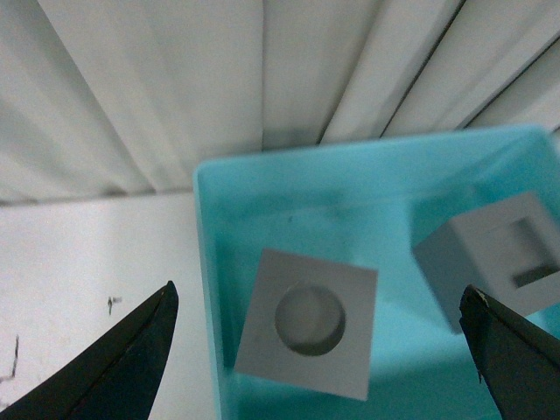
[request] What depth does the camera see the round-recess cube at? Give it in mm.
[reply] 234mm.
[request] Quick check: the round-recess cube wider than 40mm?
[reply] Yes.
